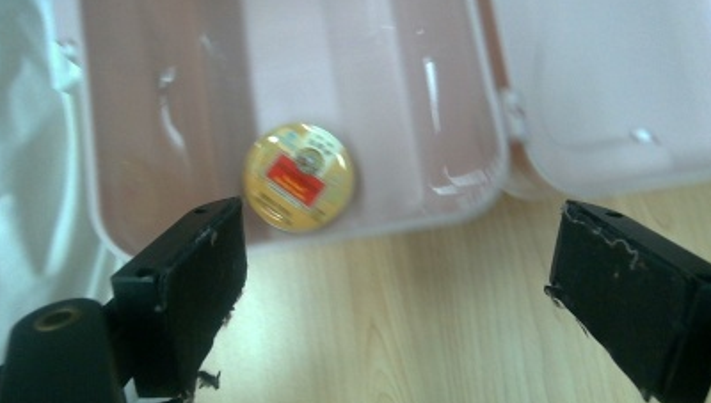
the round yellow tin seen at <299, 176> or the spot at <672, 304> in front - the spot at <672, 304>
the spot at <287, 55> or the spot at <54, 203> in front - the spot at <54, 203>
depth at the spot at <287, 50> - 11.1 inches
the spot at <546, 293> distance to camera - 10.4 inches
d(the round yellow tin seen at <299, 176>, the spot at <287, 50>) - 3.8 inches
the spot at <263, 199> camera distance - 10.2 inches
